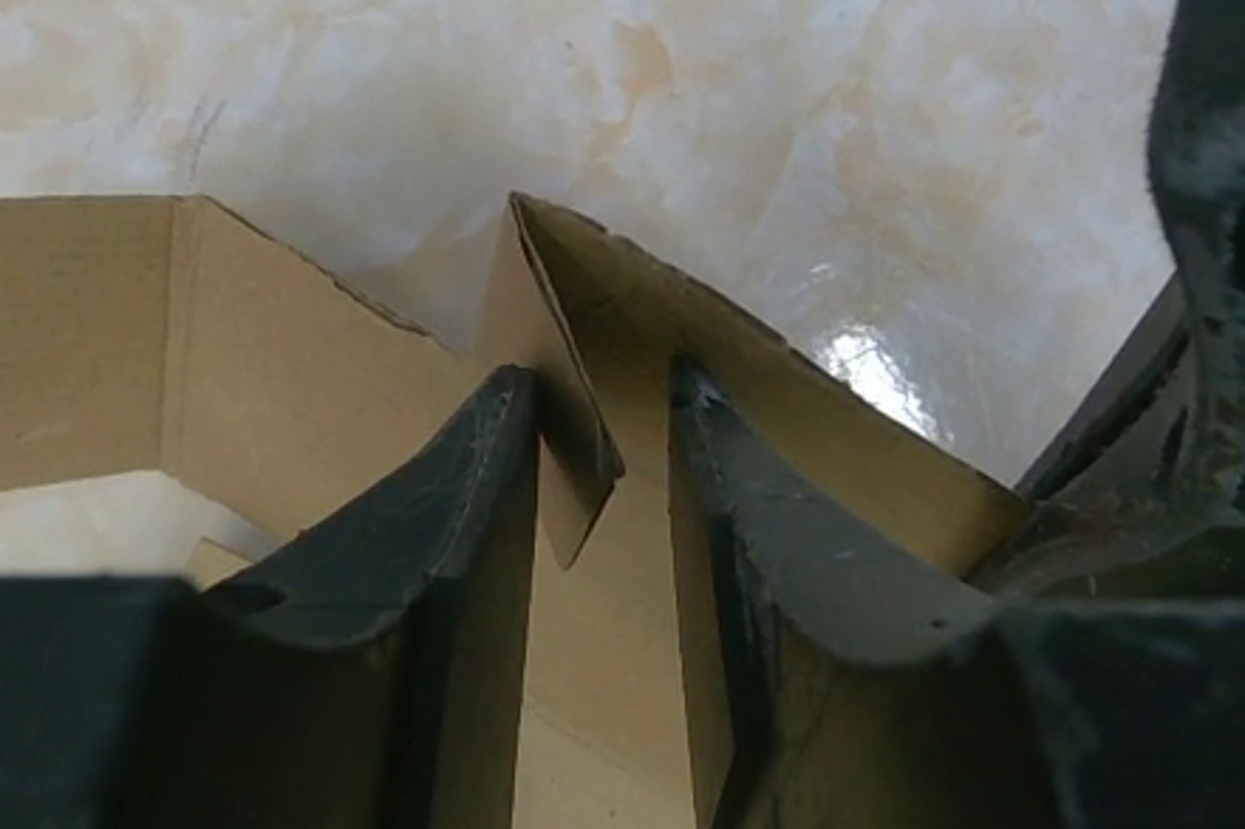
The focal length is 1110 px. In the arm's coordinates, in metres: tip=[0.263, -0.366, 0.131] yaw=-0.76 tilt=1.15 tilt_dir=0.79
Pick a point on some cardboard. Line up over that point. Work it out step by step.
Cardboard: at (49, 340)
Where the gripper would land: (601, 393)
Gap right in the picture ≈ -0.100 m
Gap up in the picture ≈ 0.017 m
Picture right, in the arm's axes = (cos(yaw), sin(yaw)) = (cos(-0.76), sin(-0.76)) = (0.725, -0.689)
Picture up, in the arm's axes = (-sin(yaw), cos(yaw)) = (0.689, 0.725)
Move = gap right × picture right + gap up × picture up = -0.100 × (0.725, -0.689) + 0.017 × (0.689, 0.725) = (-0.061, 0.081) m
Target = tip + move = (0.263, -0.366) + (-0.061, 0.081) = (0.202, -0.285) m
Length of the move = √((-0.061)² + 0.081²) = 0.101 m
Lined up before the move (within 0.02 m)? 0.101 ≥ 0.02, so no
